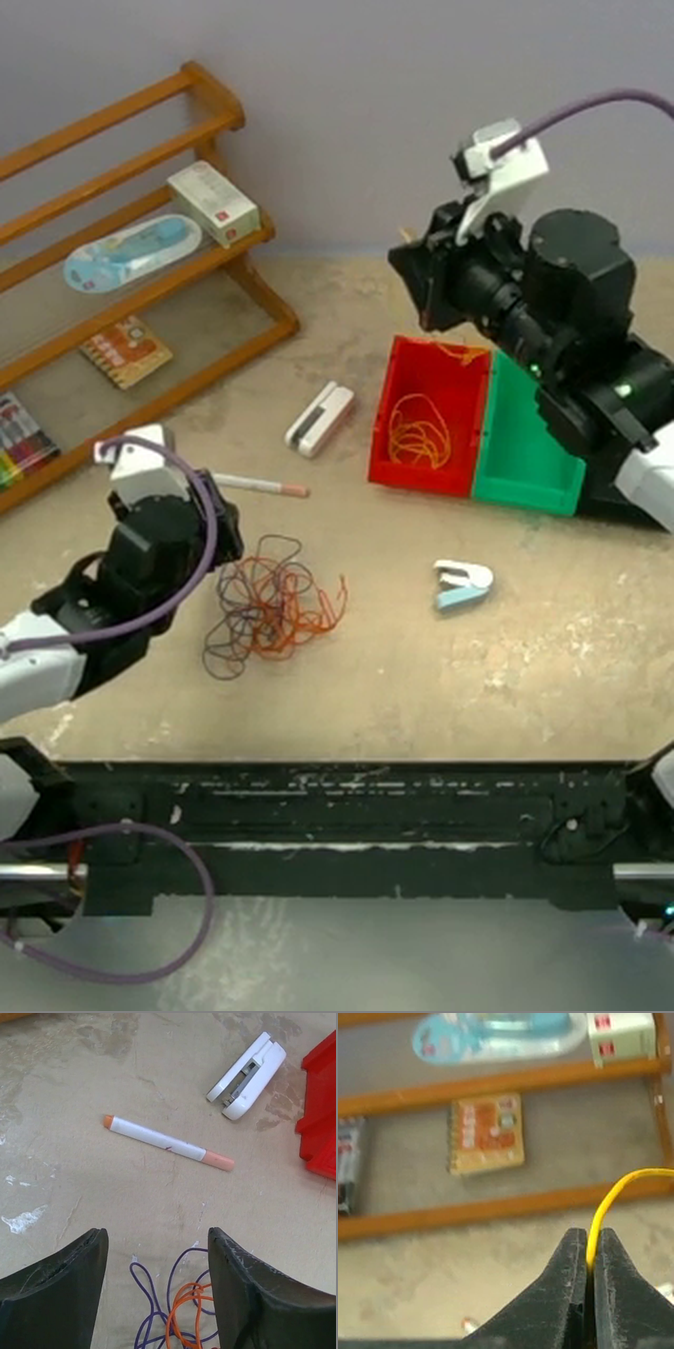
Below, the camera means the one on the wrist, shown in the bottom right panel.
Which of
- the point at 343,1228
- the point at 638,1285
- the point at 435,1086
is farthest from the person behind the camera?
the point at 343,1228

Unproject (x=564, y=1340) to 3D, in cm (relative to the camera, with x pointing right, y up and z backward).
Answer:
(0.8, -2.2, -7.7)

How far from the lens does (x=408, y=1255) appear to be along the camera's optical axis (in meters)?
0.616

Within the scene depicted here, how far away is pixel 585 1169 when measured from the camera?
2.028 ft

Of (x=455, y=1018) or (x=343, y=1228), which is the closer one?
(x=455, y=1018)

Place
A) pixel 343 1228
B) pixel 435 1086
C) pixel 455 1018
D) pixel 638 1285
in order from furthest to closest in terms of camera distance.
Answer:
1. pixel 343 1228
2. pixel 455 1018
3. pixel 435 1086
4. pixel 638 1285

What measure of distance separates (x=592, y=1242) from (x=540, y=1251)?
1.488 feet

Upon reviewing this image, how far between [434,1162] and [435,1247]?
10.9 cm

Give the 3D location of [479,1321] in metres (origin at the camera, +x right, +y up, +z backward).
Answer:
(-0.023, -0.134, -0.554)

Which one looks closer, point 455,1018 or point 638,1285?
point 638,1285

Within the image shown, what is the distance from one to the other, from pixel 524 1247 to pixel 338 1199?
20.6 centimetres

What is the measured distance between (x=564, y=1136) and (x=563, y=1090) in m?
0.069

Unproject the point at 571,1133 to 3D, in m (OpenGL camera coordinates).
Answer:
(0.076, 0.054, -0.649)

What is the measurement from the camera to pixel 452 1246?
0.608 meters

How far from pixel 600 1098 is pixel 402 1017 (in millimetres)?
237

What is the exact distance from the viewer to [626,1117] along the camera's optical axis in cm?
64.5

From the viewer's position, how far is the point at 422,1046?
552 millimetres

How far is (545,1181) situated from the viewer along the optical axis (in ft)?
2.041

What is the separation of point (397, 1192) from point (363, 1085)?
15.2 centimetres

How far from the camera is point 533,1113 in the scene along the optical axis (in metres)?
0.679

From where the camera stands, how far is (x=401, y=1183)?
668 mm

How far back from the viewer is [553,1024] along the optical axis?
510 millimetres
